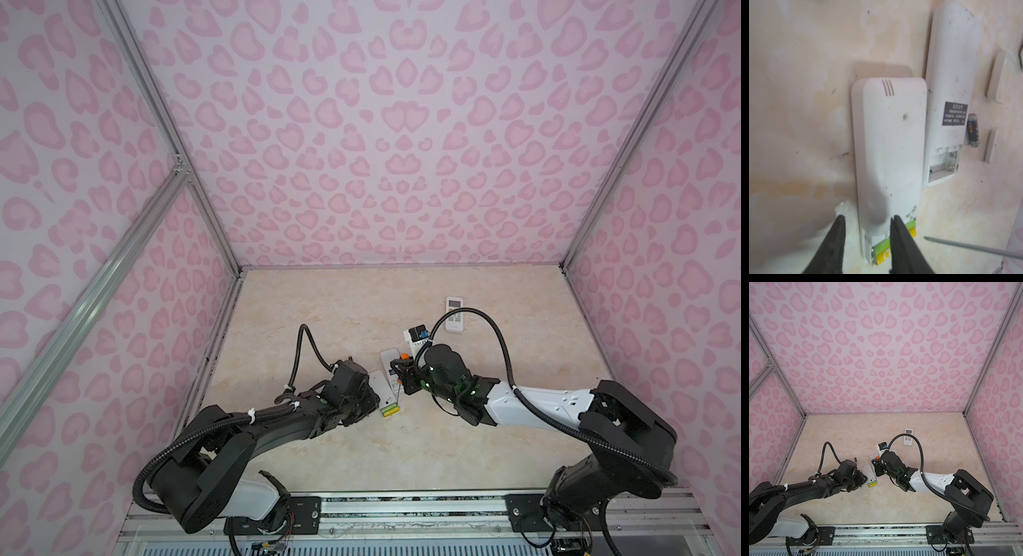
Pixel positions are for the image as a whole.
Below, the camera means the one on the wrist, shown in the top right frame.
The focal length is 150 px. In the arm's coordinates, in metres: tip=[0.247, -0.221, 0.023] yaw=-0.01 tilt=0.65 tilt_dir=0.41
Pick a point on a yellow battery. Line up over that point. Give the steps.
Yellow battery: at (881, 258)
Spot straight below the gripper: (864, 223)
Offset right in the image ~ 0.011 m
Offset up in the image ~ -0.028 m
Image right, in the arm's axes = (cos(yaw), sin(yaw)) = (cos(-0.01), sin(-0.01)) = (1.000, -0.010)
Image up, in the arm's axes = (-sin(yaw), cos(yaw)) = (0.010, 1.000)
Move = offset right * image right + offset up * image up = 0.011 * (1.000, -0.010) + (-0.028) * (0.010, 1.000) = (0.011, -0.028) m
Target = tip + move = (0.247, -0.221) + (0.011, -0.028) = (0.258, -0.249) m
Length of the move = sqrt(0.011**2 + (-0.028)**2) = 0.030 m
Already lined up (within 0.02 m)? 0.030 >= 0.02, so no
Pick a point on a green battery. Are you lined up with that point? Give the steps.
Green battery: at (882, 244)
Spot straight below the gripper: (864, 223)
Offset right in the image ~ 0.012 m
Offset up in the image ~ -0.019 m
Image right, in the arm's axes = (cos(yaw), sin(yaw)) = (cos(-0.01), sin(-0.01)) = (1.000, -0.010)
Image up, in the arm's axes = (-sin(yaw), cos(yaw)) = (0.010, 1.000)
Move = offset right * image right + offset up * image up = 0.012 * (1.000, -0.010) + (-0.019) * (0.010, 1.000) = (0.012, -0.019) m
Target = tip + move = (0.247, -0.221) + (0.012, -0.019) = (0.259, -0.240) m
Length of the move = sqrt(0.012**2 + (-0.019)**2) = 0.022 m
Lined up (within 0.02 m)? 0.022 >= 0.02, so no
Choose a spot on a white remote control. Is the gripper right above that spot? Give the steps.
White remote control: at (889, 146)
Spot straight below the gripper: (864, 223)
Offset right in the image ~ 0.014 m
Offset up in the image ~ 0.045 m
Image right, in the arm's axes = (cos(yaw), sin(yaw)) = (cos(-0.01), sin(-0.01)) = (1.000, -0.010)
Image up, in the arm's axes = (-sin(yaw), cos(yaw)) = (0.010, 1.000)
Move = offset right * image right + offset up * image up = 0.014 * (1.000, -0.010) + 0.045 * (0.010, 1.000) = (0.014, 0.045) m
Target = tip + move = (0.247, -0.221) + (0.014, 0.045) = (0.261, -0.176) m
Length of the move = sqrt(0.014**2 + 0.045**2) = 0.047 m
Lined up (within 0.02 m)? 0.047 >= 0.02, so no
